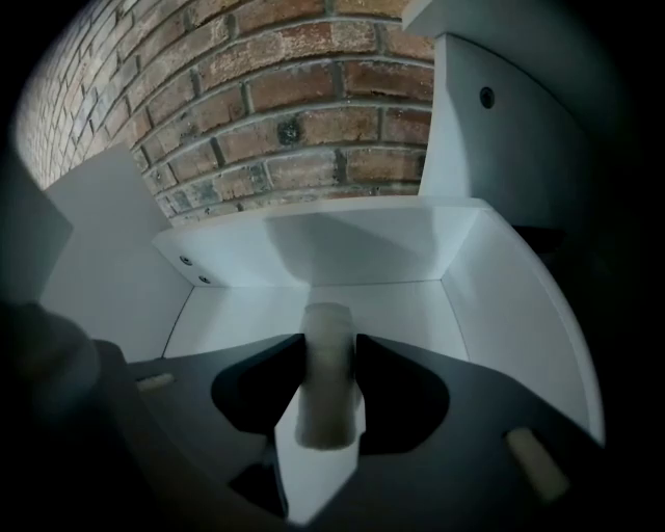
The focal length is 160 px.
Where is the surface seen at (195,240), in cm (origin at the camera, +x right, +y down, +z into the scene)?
(-12.0, -1.9, 11.2)

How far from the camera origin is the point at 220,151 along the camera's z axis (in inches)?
7.39

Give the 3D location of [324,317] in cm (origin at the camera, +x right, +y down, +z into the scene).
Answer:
(-0.5, 3.7, 10.1)

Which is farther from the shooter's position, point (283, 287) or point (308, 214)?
point (283, 287)

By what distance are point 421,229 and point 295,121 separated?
213 millimetres

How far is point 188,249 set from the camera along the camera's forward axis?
0.120 m

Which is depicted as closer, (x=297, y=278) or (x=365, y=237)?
(x=365, y=237)

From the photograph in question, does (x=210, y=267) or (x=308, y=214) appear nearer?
(x=308, y=214)

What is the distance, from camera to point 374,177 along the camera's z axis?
0.229 m

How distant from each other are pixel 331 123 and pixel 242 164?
151mm

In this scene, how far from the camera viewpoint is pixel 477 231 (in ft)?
0.289

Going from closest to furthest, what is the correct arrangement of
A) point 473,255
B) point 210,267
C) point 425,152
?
point 473,255 < point 210,267 < point 425,152

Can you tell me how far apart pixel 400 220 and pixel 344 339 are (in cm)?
8.8

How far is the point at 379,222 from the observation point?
0.102 meters

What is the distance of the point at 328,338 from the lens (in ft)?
0.317

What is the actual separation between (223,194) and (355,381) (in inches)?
13.26

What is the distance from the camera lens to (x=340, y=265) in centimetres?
12.7

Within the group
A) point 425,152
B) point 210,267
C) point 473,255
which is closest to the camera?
point 473,255

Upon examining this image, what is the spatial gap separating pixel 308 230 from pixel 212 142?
9.74 inches

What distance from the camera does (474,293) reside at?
0.085 metres

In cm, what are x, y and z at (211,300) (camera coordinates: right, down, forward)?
(-13.8, 4.5, 15.1)

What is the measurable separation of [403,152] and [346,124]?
0.093 meters

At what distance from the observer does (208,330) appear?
131mm
